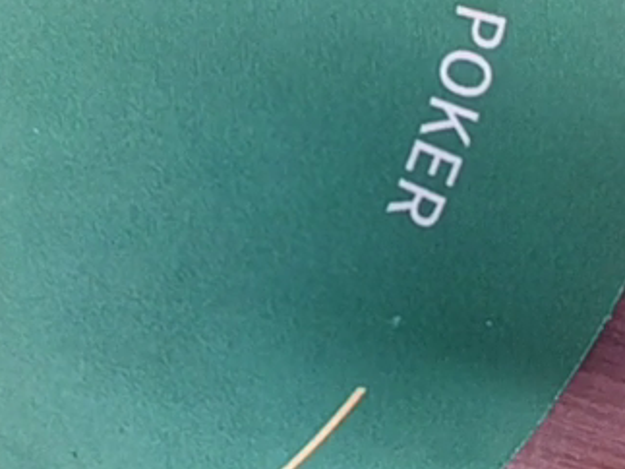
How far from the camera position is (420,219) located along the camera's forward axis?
0.14m

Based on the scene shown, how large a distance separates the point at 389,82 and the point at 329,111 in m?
0.01

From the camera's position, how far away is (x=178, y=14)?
5.39 inches

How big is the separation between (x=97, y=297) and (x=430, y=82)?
0.292ft

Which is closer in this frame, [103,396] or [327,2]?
[327,2]

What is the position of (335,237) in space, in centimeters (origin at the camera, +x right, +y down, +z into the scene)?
(0.5, 0.1, 13.8)

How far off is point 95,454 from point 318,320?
7.0cm

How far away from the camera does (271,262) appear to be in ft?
0.46

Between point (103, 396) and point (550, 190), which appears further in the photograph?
point (103, 396)

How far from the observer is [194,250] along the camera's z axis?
0.14 metres

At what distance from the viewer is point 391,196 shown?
0.444 feet

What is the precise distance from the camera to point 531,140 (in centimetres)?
12.9

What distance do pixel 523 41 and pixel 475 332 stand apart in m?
0.06

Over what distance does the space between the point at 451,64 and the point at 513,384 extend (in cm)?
7.0

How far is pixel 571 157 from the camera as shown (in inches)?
5.04

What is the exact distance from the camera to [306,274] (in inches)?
5.53

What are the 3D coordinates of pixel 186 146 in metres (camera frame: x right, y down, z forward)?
(-0.027, -0.019, 0.141)

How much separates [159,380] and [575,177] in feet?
0.34

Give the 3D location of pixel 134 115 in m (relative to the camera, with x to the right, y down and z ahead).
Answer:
(-0.040, -0.027, 0.142)

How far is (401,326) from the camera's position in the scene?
0.455ft
